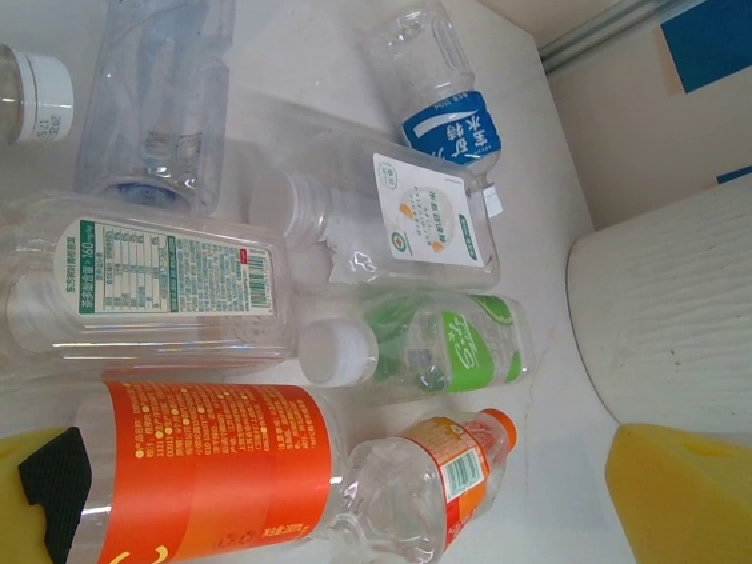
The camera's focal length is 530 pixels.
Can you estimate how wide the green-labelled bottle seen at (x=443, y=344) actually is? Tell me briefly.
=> About 5.4 cm.
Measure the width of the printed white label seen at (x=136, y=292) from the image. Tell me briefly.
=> Around 2.6 cm, I'd say.
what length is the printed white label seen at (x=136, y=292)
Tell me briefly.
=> Best guess, 7.7 cm.
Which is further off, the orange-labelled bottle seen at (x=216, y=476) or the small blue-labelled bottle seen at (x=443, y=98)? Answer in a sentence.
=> The small blue-labelled bottle is deeper.
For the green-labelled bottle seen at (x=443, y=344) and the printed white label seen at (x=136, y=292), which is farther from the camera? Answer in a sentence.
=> My answer is the green-labelled bottle.
